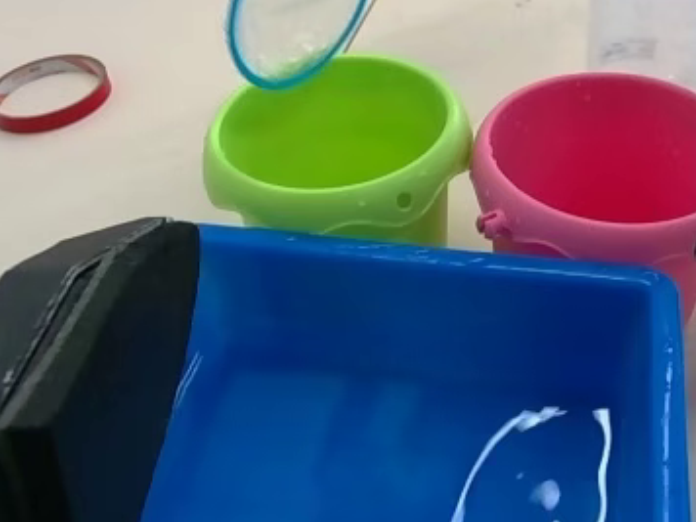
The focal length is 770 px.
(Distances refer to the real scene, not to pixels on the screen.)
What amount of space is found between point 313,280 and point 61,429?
0.699ft

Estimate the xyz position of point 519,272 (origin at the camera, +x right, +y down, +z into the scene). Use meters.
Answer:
(0.055, 0.004, 0.244)

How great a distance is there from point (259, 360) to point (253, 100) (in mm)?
108

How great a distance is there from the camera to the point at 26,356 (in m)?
0.064

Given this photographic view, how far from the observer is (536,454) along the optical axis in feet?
0.864

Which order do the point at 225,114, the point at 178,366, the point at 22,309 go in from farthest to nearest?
the point at 225,114 → the point at 178,366 → the point at 22,309

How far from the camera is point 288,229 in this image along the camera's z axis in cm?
27.6

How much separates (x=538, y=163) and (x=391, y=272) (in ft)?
0.307

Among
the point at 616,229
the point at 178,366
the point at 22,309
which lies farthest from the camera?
the point at 616,229

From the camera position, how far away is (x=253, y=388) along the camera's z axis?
0.994 feet

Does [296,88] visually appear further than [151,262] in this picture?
Yes

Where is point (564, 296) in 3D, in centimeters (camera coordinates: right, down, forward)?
(6.9, 1.1, 24.2)

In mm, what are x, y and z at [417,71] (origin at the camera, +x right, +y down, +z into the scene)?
(29, -79, 314)

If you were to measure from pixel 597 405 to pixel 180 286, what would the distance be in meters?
0.209

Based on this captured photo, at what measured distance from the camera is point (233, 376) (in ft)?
1.005

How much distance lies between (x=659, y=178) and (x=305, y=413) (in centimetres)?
16.9

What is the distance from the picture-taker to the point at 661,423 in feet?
0.646

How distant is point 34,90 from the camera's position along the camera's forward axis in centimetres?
54.2

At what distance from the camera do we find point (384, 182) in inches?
10.59

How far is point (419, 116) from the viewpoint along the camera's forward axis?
0.320 metres

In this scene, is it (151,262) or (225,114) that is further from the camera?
(225,114)

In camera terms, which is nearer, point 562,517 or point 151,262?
point 151,262

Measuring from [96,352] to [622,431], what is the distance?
0.713ft
